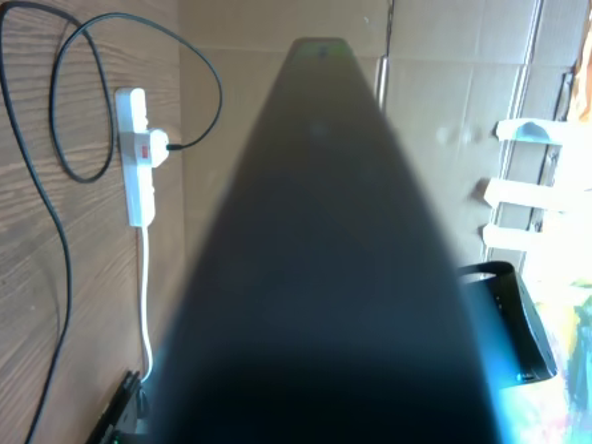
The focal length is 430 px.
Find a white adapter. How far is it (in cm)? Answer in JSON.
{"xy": [143, 141], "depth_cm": 61.5}
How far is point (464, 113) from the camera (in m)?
0.97
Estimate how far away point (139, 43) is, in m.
0.68
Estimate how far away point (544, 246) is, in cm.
107.3
